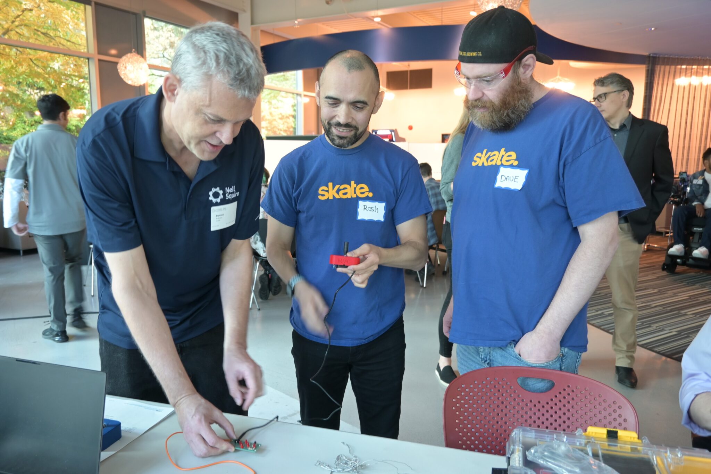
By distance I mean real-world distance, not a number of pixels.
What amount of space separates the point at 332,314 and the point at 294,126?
495 inches

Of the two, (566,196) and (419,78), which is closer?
(566,196)

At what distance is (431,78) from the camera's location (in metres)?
14.0

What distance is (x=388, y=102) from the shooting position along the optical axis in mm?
14656

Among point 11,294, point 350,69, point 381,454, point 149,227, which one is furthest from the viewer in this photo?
point 11,294

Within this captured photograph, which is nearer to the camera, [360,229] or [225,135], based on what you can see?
[225,135]

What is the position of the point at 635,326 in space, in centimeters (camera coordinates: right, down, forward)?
(181, 58, 318)

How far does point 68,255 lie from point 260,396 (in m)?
3.31

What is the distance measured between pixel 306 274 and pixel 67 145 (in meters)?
3.05

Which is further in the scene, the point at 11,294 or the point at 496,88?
the point at 11,294

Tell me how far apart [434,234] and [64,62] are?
6348mm

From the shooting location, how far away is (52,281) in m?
3.66

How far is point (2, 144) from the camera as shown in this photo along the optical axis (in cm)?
697

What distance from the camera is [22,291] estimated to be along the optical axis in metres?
4.95

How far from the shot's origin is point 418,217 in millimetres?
1734

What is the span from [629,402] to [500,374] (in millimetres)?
307

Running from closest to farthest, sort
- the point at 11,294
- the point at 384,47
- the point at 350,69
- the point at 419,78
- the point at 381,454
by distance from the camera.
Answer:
the point at 381,454, the point at 350,69, the point at 11,294, the point at 384,47, the point at 419,78

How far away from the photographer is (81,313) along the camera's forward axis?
4004 millimetres

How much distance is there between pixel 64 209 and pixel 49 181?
9.9 inches

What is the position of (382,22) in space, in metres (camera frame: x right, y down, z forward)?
(0.65, -5.18, 11.91)

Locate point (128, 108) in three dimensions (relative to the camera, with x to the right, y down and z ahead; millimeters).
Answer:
(-584, -330, 1272)

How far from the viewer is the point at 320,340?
1683mm

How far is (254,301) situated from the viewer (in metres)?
4.73
